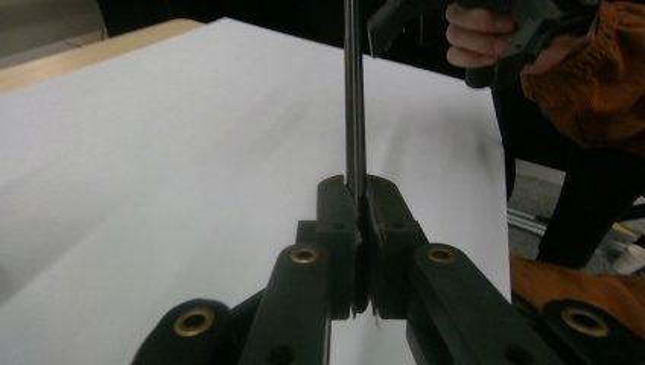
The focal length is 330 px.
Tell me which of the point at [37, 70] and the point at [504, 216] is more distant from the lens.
point at [37, 70]
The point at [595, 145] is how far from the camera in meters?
0.337
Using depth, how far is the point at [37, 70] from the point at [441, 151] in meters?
0.506
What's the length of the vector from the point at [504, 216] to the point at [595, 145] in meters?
0.145
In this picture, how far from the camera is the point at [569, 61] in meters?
0.288
